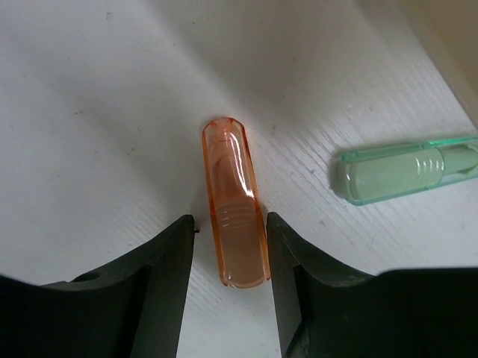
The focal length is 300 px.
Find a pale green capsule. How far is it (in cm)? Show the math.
Position in the image: (403, 170)
Opposite edges: (404, 143), (412, 193)
Apparent size = √((412 − 404)² + (193 − 143)²) = 51 px
Real size ≈ 2.5 cm
Depth = focal length × real size ÷ apparent size = 300 × 2.5 ÷ 51 = 14.7 cm
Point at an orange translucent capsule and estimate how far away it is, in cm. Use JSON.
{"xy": [234, 212], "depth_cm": 14.4}
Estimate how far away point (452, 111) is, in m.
0.148
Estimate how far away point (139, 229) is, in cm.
15.0
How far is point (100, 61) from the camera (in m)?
0.131
